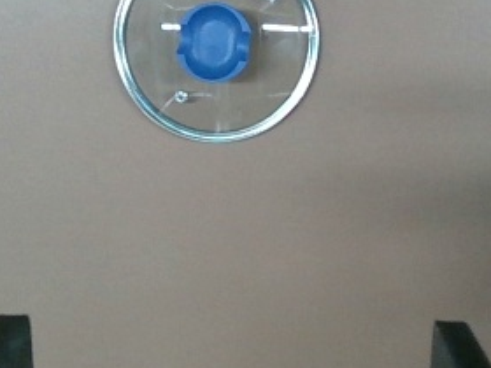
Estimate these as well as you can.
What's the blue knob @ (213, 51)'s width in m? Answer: ~0.053 meters
